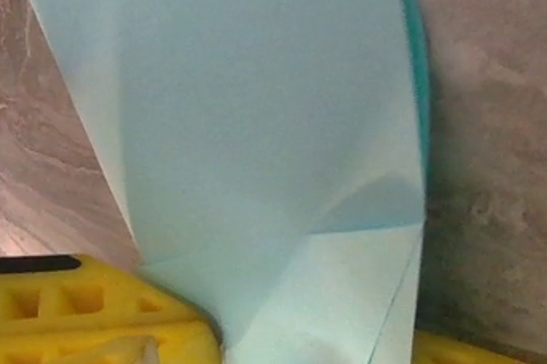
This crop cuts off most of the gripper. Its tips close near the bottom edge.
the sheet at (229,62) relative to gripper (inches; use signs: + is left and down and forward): 0.3, -1.4, 1.4
